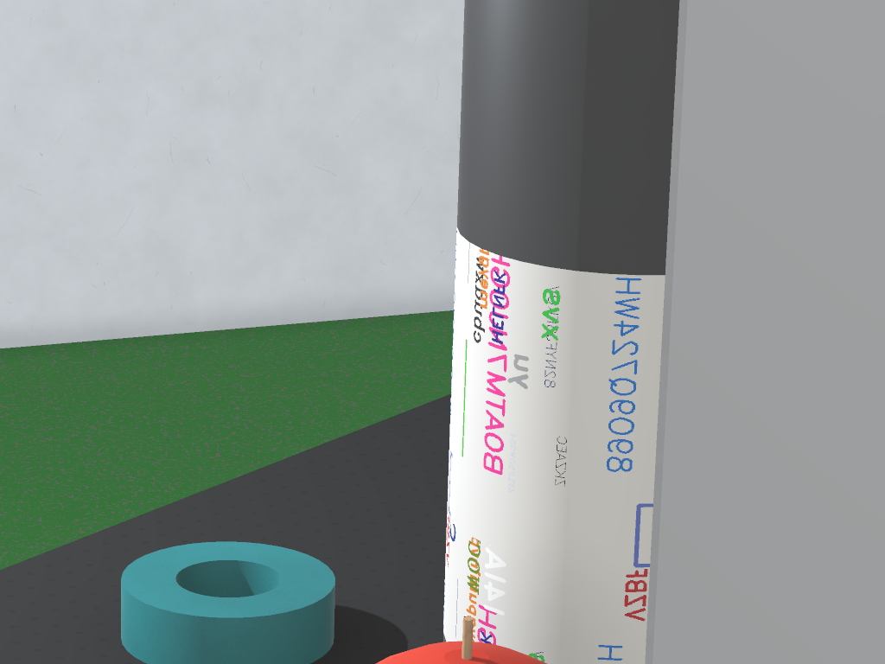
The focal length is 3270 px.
Seen from the camera, pixel (501, 657) lies at a depth of 80.2 cm.
In this image, the depth of pixel (718, 392) is roughly 69.1 cm.
From the camera's viewpoint, the closer of pixel (197, 577) and pixel (45, 341) is pixel (197, 577).
Comparing how far pixel (858, 603) and pixel (333, 291) are from the camera, the nearer is pixel (858, 603).
Along the camera's viewing axis, pixel (172, 498) is 307.0 cm out.
